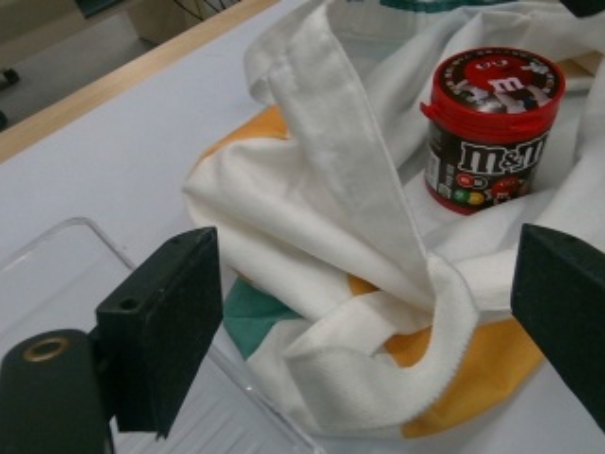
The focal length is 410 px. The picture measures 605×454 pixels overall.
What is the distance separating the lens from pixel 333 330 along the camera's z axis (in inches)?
5.99

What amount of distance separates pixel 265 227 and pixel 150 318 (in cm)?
11.9

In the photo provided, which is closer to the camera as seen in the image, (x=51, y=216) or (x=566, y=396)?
(x=566, y=396)

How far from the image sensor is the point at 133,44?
1863 mm

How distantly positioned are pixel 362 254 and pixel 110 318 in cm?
12.1

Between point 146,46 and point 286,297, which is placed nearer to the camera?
point 286,297

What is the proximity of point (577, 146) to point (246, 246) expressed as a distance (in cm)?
17.9

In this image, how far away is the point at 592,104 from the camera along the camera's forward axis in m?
0.224

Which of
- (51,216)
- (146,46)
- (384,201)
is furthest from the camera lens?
(146,46)

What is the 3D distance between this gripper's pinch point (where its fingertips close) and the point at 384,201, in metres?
0.052

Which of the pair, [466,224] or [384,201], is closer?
[384,201]

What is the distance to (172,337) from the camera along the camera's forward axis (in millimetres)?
77

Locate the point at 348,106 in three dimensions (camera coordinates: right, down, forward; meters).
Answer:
(0.019, -0.048, 0.163)

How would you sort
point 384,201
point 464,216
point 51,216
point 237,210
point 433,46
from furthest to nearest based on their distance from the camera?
point 51,216 > point 433,46 > point 464,216 > point 237,210 > point 384,201

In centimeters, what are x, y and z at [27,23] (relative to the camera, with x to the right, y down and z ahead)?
(-76.9, -57.1, 118.8)

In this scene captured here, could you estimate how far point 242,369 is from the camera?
20.2 centimetres

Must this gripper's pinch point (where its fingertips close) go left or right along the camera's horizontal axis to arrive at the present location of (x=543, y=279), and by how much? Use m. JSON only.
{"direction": "right", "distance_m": 0.036}

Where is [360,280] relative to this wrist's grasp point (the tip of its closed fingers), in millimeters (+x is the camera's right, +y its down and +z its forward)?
(10, 17, 72)

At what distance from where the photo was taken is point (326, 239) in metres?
0.178

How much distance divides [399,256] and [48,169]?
30.9 centimetres

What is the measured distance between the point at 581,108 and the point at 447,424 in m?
0.245

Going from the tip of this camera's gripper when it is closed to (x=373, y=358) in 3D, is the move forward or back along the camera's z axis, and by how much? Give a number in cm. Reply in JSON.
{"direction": "forward", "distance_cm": 3.7}

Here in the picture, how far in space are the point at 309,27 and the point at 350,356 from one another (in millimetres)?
127

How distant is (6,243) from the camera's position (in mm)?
293

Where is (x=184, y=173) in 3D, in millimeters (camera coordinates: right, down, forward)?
(-87, -40, 309)

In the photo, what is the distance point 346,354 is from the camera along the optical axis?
0.138 metres

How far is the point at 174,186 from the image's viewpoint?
0.990 ft
